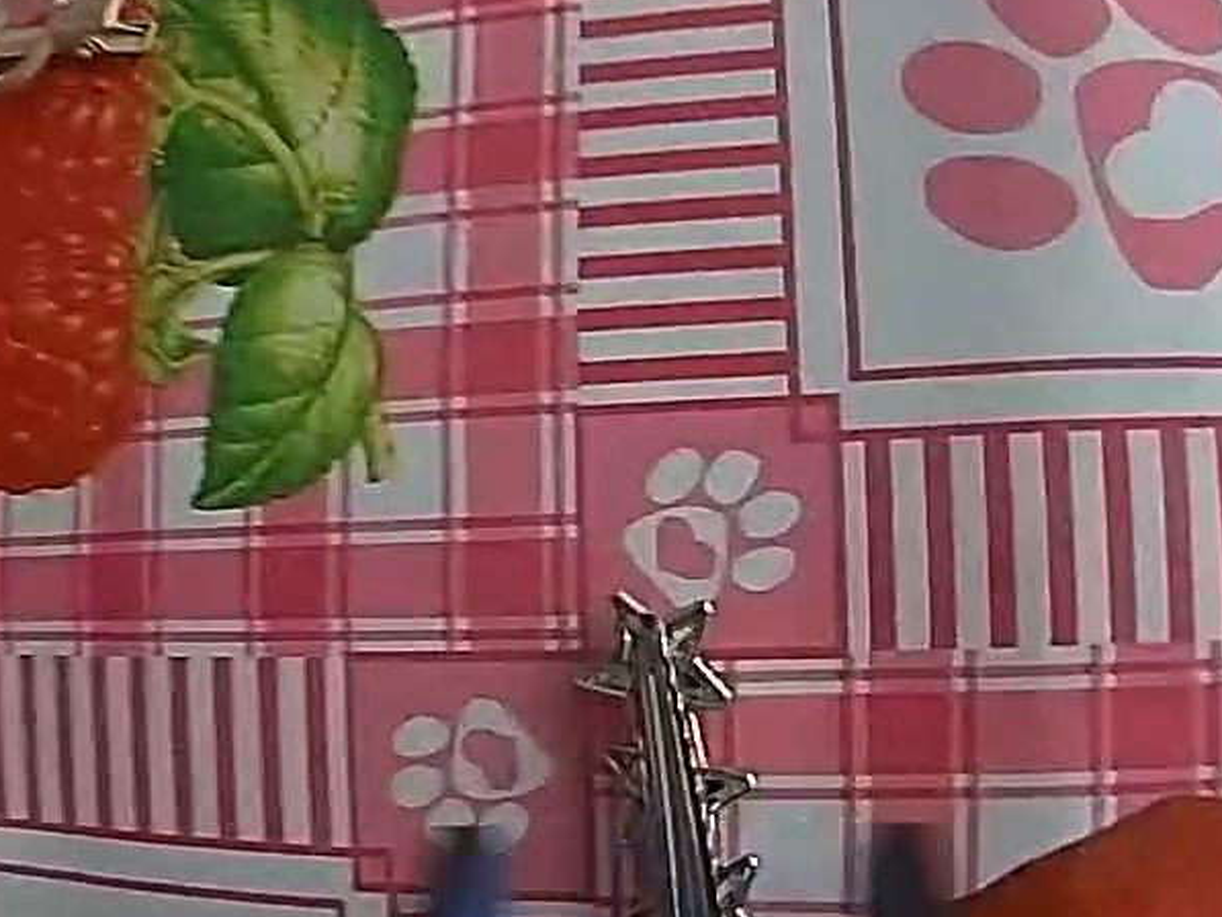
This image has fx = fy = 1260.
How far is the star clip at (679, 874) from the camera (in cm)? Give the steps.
Physical span ≈ 1.5 cm
Endpoints: (628, 884), (755, 860)
Span in the image = √((755 − 628)² + (884 − 860)²) = 129 px
Depth = focal length × physical span / span in the image = 1260 × 1.5 / 129 = 14.7 cm
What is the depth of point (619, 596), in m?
0.143
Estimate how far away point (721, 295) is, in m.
0.143
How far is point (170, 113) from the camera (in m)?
0.159
